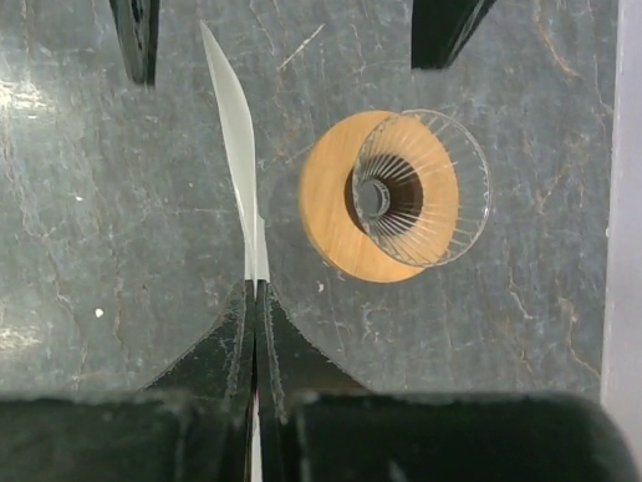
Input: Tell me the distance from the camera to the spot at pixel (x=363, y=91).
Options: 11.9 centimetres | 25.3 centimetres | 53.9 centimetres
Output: 53.9 centimetres
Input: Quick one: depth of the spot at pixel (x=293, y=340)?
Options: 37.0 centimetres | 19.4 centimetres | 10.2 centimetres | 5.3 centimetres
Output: 10.2 centimetres
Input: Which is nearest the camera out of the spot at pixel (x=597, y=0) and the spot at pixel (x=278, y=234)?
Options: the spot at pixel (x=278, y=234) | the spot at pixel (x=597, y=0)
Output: the spot at pixel (x=278, y=234)
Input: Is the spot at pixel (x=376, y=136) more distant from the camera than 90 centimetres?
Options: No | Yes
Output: No
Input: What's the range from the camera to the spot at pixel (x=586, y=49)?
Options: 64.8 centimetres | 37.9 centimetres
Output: 64.8 centimetres
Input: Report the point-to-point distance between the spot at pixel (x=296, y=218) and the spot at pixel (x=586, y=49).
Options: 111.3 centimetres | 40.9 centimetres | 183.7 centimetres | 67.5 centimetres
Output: 40.9 centimetres
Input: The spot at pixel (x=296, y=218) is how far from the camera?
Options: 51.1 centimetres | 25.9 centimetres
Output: 51.1 centimetres
